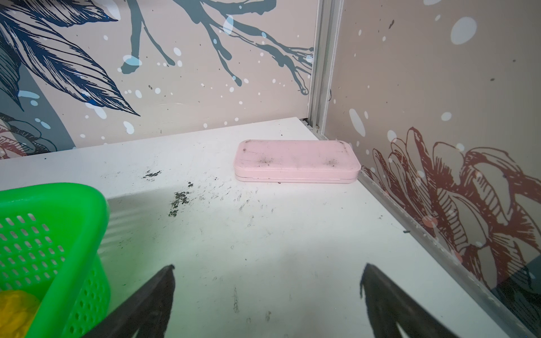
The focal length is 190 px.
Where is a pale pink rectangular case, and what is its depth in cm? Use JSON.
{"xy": [267, 161], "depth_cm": 30.5}
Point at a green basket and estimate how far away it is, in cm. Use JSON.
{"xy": [53, 217], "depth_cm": 16.1}
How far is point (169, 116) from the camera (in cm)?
44.1
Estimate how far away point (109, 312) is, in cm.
17.5
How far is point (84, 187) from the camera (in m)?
0.161
